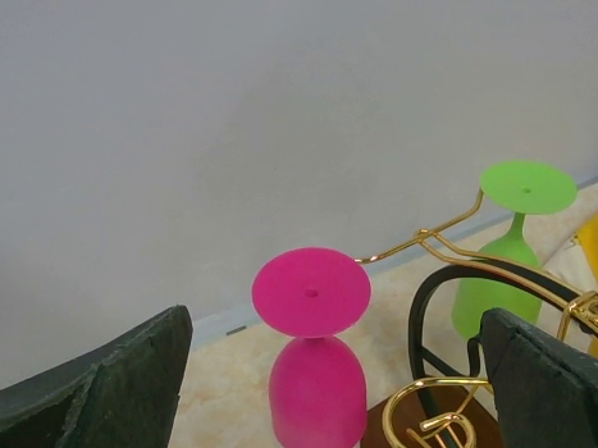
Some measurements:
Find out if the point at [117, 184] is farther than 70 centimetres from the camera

Nope.

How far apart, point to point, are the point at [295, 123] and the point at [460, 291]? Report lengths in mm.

236

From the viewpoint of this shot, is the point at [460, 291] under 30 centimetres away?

Nope.

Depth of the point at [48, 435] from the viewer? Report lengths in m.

0.078

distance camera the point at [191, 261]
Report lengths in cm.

56.4

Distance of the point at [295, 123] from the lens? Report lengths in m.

0.512

